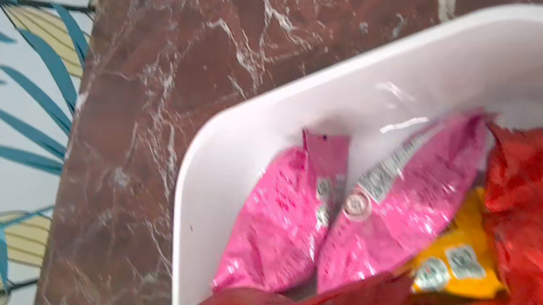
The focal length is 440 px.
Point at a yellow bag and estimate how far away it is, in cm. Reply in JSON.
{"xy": [456, 267], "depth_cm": 19.4}
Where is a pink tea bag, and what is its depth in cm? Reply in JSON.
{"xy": [403, 202], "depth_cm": 21.4}
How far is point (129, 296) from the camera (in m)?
0.421
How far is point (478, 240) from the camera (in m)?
0.201
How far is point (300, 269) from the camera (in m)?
0.262
